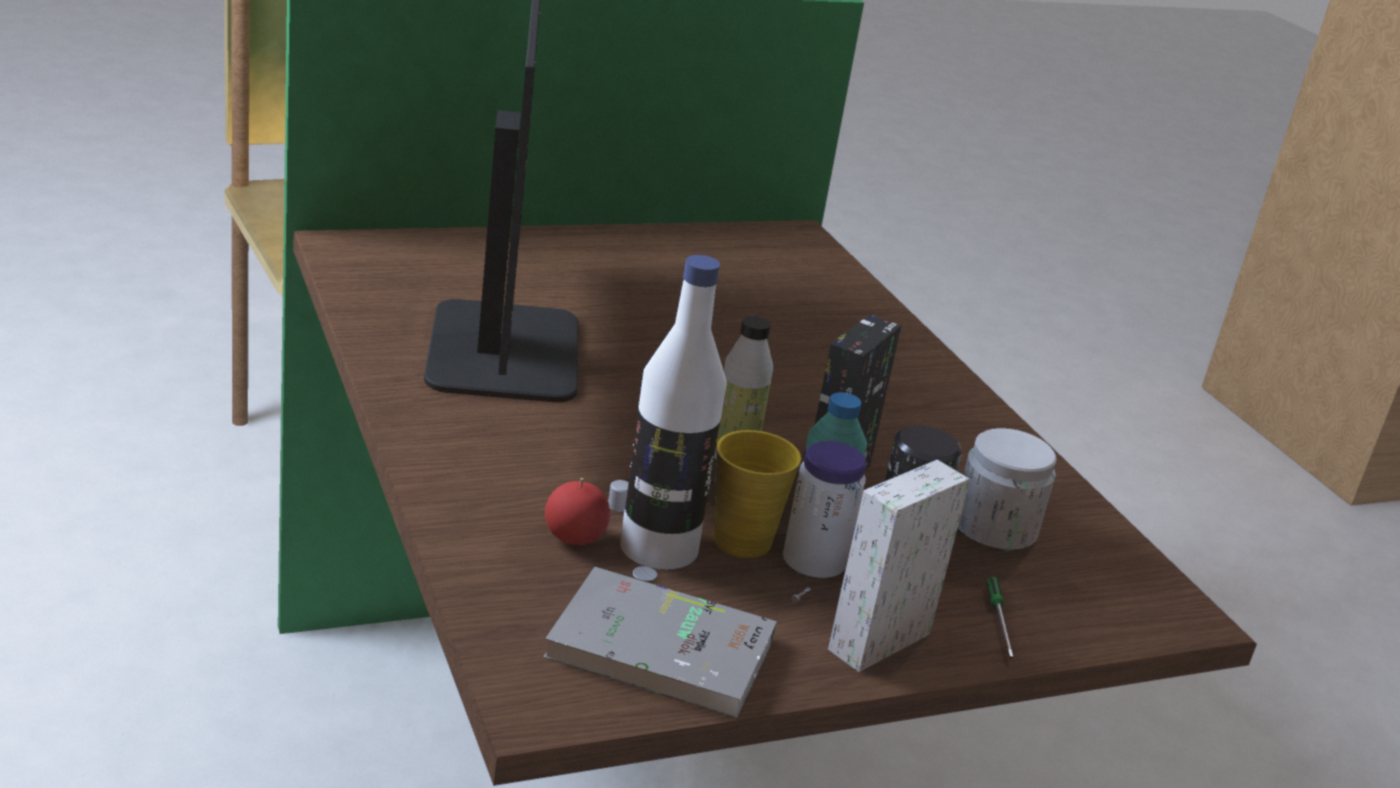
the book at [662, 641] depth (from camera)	1.4m
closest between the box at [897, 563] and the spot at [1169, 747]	The box at [897, 563]
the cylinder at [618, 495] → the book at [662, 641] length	0.2m
